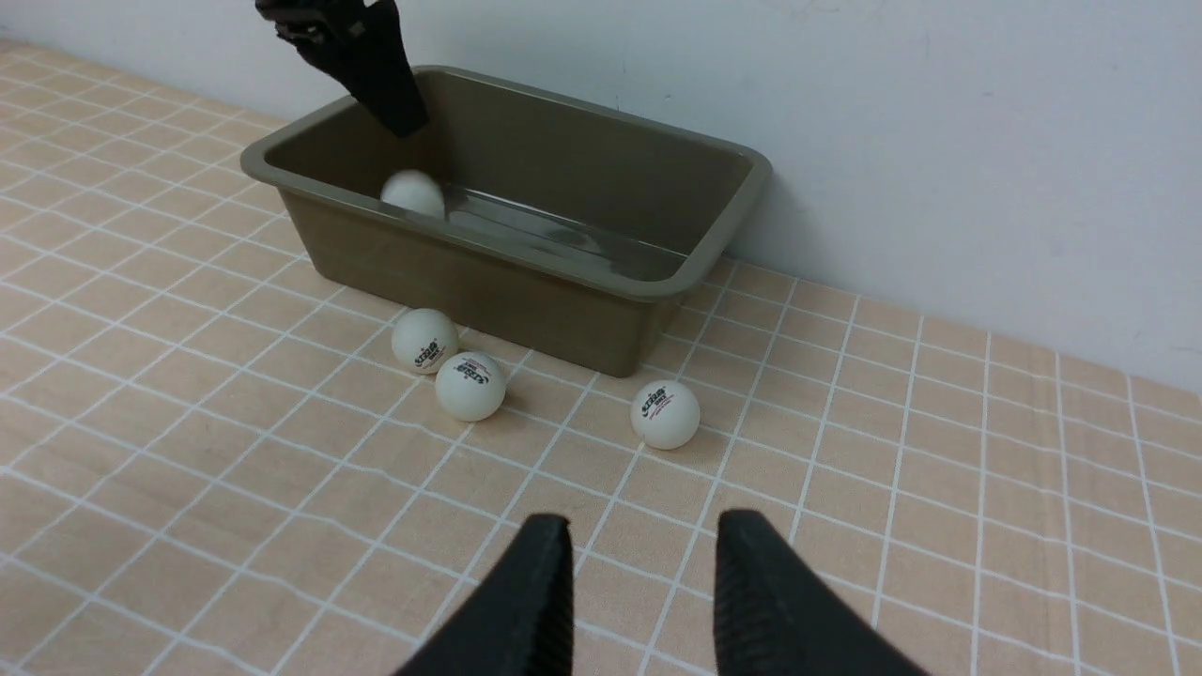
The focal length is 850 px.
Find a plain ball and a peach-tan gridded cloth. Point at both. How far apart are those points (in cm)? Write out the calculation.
Plain ball: pixel (665, 409), depth ~ 47.3 cm
Peach-tan gridded cloth: pixel (260, 517), depth ~ 42.9 cm
Offset across the image ~ 21.2 cm
Depth offset = 47.3 - 42.9 = 4.4 cm
Total distance = sqrt(offset across the image**2 + depth offset**2) = sqrt(21.2**2 + 4.4**2) = 21.7 cm
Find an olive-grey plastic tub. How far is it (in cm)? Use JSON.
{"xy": [603, 198], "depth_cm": 67.7}
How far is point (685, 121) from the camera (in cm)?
64.4
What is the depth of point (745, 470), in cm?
49.2
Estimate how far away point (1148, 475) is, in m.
0.527
